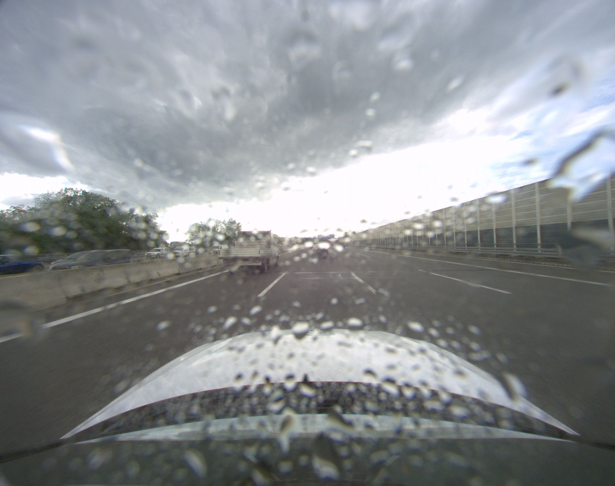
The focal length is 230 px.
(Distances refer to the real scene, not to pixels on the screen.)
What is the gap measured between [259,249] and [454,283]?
26.3ft

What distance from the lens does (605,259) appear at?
11615 mm

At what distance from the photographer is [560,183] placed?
14.9 metres

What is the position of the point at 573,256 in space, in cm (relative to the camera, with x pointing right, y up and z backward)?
(1486, -82, -1304)

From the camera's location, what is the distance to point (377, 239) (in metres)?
62.2

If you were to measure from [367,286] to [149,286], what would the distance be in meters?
8.18

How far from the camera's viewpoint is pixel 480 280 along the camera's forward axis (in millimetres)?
8602

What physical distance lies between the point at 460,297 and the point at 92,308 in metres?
9.53

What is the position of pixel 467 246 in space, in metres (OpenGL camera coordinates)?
(15.30, -0.45, -22.64)

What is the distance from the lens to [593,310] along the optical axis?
4786 millimetres

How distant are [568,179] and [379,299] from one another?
1724 cm

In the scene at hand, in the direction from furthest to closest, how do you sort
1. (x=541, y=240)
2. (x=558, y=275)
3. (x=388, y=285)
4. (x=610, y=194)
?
(x=541, y=240)
(x=610, y=194)
(x=558, y=275)
(x=388, y=285)

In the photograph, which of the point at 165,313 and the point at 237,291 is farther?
the point at 237,291

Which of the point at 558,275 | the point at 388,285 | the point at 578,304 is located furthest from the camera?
the point at 558,275

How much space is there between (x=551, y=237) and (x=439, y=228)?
1462cm

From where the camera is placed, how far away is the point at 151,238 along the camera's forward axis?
70.7 meters

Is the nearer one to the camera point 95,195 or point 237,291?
point 237,291

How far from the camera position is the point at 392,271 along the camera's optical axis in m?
11.8

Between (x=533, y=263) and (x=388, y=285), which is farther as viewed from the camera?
(x=533, y=263)

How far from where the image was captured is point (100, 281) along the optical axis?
24.9ft

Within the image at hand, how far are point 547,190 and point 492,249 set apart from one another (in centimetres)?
541

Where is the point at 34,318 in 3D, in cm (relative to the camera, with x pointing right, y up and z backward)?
(-609, -167, -506)

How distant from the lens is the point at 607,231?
497 inches
